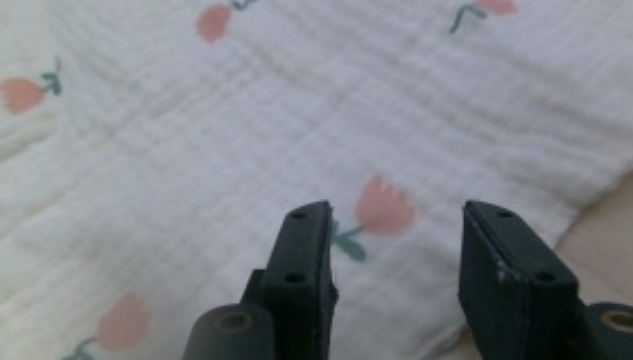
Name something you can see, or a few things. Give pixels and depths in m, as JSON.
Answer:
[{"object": "cloth", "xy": [247, 112], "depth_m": 0.160}]

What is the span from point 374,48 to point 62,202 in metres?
0.109

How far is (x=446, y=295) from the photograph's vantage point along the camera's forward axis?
11.6cm

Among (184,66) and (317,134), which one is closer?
(317,134)

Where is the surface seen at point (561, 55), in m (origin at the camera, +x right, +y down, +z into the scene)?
(0.074, -0.038, 0.146)

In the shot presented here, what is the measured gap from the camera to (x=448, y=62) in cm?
15.3

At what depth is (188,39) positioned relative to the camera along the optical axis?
0.601 feet

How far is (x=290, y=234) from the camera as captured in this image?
3.48 inches

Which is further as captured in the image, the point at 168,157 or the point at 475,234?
the point at 168,157

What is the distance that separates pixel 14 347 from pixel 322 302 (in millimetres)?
105

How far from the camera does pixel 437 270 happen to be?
12.0 centimetres

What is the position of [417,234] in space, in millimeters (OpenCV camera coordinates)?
(26, 14, 126)

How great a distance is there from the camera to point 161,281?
5.34 inches

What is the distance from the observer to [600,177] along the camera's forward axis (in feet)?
0.405

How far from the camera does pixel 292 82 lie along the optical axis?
0.162 meters

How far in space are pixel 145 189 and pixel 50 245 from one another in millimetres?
32

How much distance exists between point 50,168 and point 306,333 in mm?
129
